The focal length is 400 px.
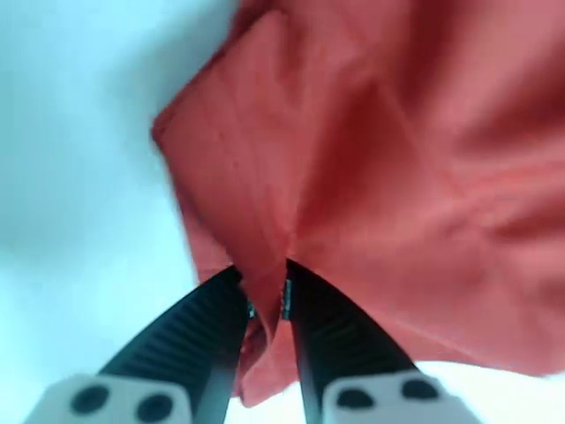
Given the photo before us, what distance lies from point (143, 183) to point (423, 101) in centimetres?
9.1

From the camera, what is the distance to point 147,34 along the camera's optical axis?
0.11 meters

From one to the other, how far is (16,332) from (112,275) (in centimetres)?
4.6

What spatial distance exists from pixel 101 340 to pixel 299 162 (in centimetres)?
10.0

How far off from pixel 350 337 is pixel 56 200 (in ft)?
0.33

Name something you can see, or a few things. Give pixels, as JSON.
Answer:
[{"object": "red shirt", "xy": [397, 177]}]

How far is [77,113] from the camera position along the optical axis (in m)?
0.12

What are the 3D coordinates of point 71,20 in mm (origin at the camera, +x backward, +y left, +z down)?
(-105, 58, -50)

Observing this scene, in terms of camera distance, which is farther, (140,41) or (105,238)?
(105,238)

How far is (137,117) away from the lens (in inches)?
4.61

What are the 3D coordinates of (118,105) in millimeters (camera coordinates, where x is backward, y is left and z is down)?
(-116, 50, -31)

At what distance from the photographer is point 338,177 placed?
13.3cm

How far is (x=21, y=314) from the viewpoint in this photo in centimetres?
14.4

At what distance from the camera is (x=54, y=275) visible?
0.453 ft

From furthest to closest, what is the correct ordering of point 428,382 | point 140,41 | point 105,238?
1. point 105,238
2. point 140,41
3. point 428,382

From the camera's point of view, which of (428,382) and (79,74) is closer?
(428,382)

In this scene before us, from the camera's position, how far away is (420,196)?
13.5cm

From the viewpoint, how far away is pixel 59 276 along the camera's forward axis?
13.8cm
